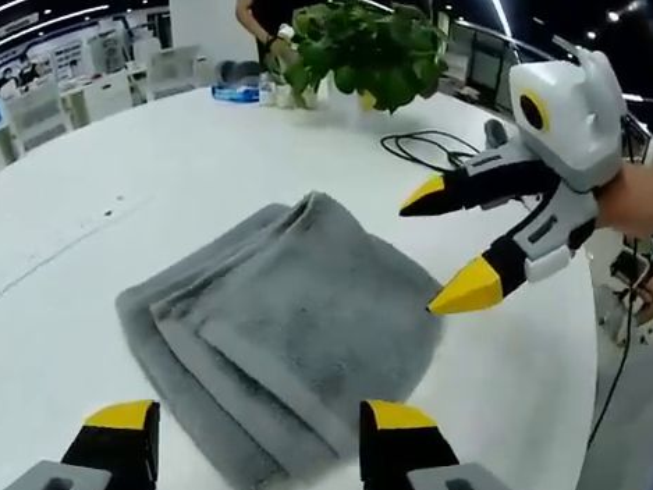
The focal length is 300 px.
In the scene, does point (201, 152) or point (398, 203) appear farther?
point (201, 152)

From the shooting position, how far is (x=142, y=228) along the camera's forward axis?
0.282 meters

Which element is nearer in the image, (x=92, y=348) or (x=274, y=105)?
(x=92, y=348)

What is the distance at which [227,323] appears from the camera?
17.1cm

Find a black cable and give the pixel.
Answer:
[428,148]

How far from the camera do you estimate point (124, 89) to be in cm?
177.2

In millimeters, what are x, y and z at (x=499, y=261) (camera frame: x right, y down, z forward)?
(105, 7, 156)

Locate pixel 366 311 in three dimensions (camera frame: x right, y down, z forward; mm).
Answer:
(28, 44, 196)

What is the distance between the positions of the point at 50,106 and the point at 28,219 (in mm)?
2179

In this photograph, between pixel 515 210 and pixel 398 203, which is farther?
pixel 515 210

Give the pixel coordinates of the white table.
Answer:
(3, 350)

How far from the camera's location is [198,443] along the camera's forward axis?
0.135 metres

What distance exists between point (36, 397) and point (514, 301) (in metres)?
0.462

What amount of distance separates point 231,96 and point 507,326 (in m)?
0.802

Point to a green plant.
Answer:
(372, 43)

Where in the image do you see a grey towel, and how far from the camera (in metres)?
(287, 322), 0.177 metres

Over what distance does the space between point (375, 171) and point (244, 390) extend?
14.85 inches

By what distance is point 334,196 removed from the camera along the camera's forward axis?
1.221 ft

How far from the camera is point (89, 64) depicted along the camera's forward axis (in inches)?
78.01

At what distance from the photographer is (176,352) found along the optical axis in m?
0.159

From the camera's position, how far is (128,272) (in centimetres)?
23.3
